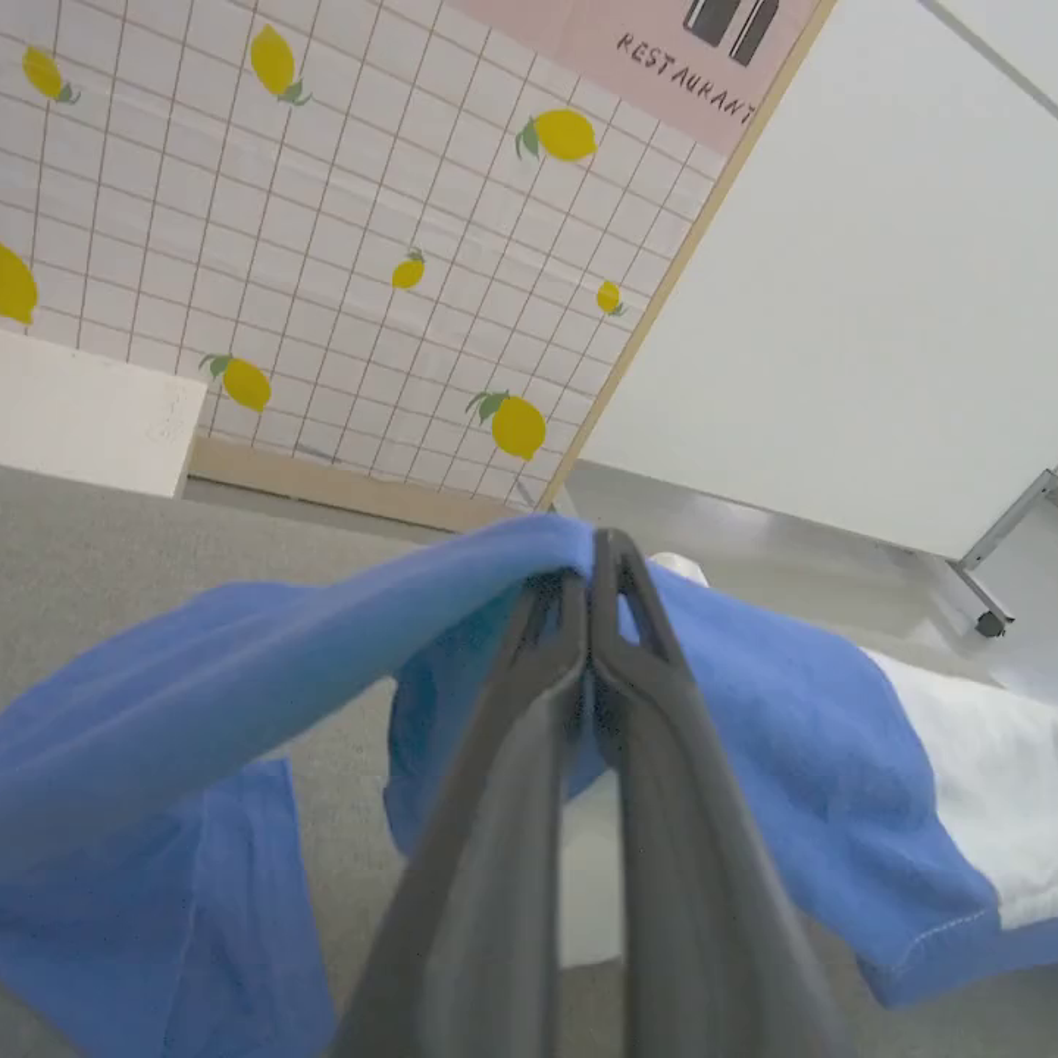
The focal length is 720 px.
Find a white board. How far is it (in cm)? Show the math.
Pixel: (938, 288)
Edge pixels: (815, 519), (1046, 113)
Size in the image = sqrt((1046 - 815)^2 + (519 - 113)^2) = 467 px
True size ≈ 78.5 cm
Distance from the camera = focal length * true size / size in the image = 720 * 78.5 / 467 = 121.0 cm
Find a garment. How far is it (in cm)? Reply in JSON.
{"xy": [1004, 832], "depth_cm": 18.1}
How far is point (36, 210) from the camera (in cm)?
68.9
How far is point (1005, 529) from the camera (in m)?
1.660
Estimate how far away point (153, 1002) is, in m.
0.212
